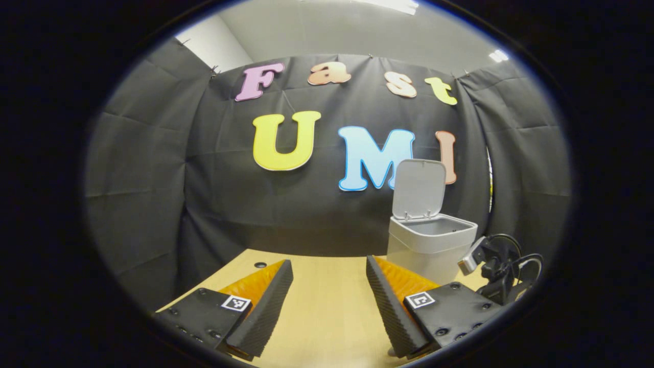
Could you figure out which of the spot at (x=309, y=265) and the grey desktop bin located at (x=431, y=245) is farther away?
spot at (x=309, y=265)
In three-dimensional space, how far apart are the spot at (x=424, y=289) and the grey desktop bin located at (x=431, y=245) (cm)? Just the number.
28.6
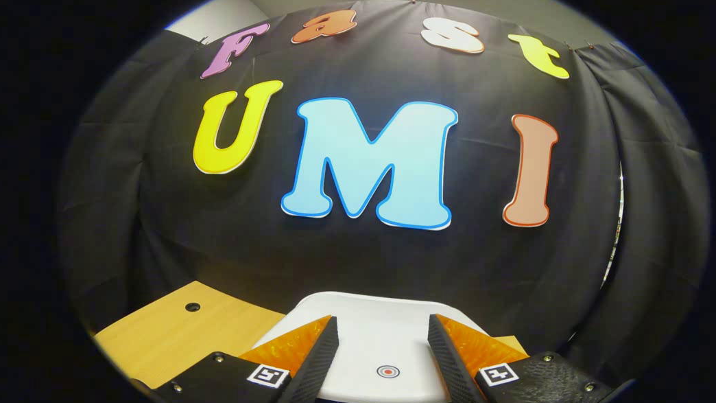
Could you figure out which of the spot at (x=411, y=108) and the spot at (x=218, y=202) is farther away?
spot at (x=218, y=202)
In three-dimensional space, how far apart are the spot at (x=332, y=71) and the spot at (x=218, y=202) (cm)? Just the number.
47.8
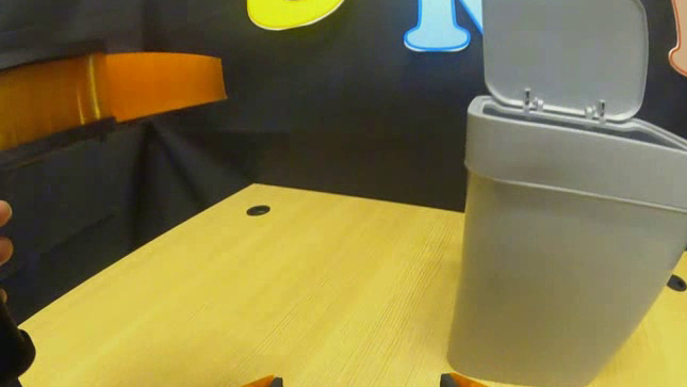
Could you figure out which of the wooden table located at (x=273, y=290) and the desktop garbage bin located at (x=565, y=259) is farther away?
wooden table
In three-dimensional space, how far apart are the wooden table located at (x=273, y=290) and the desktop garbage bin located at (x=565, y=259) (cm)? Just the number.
36.0
